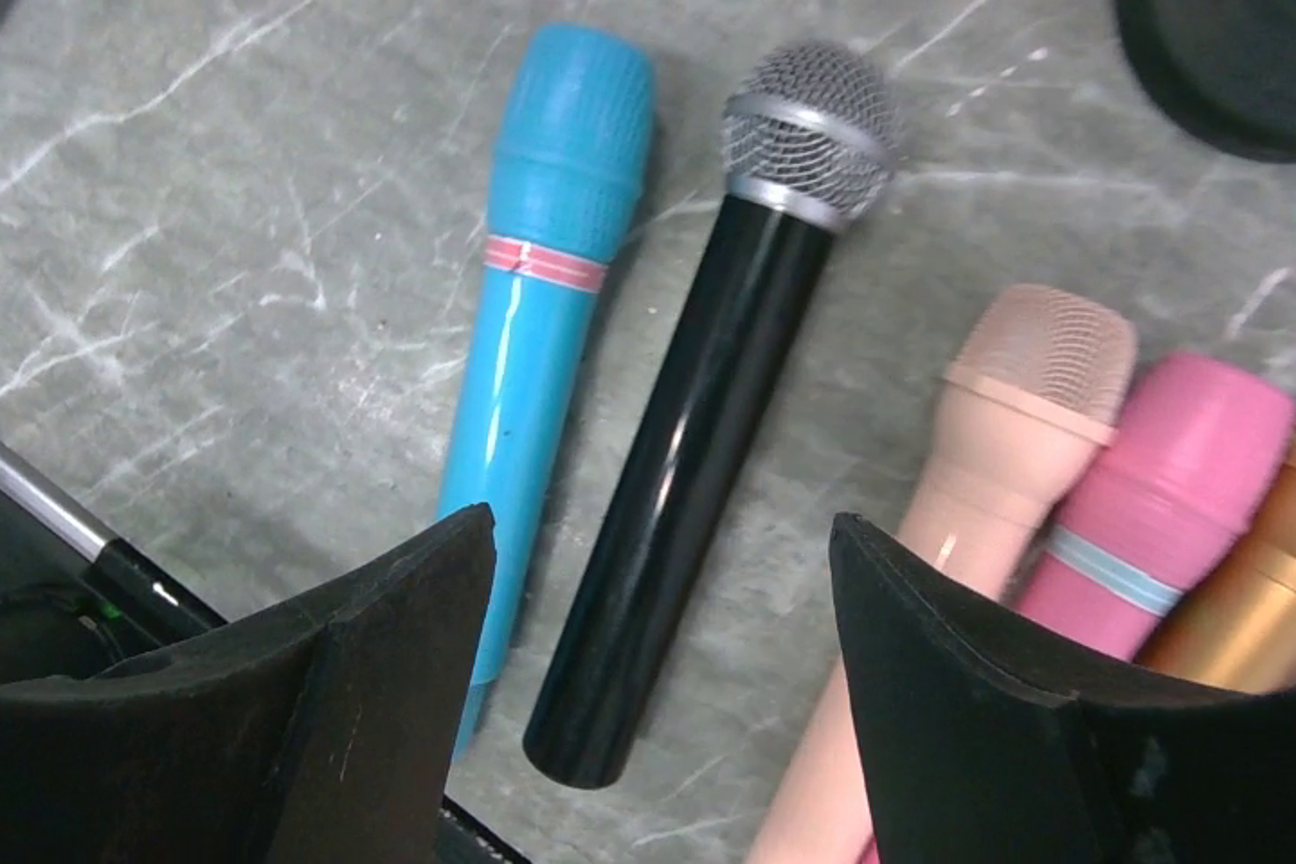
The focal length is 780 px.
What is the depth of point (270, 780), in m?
0.071
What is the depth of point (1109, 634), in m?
0.220
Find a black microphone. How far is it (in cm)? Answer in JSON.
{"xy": [810, 117], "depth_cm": 20.1}
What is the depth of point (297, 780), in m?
0.076
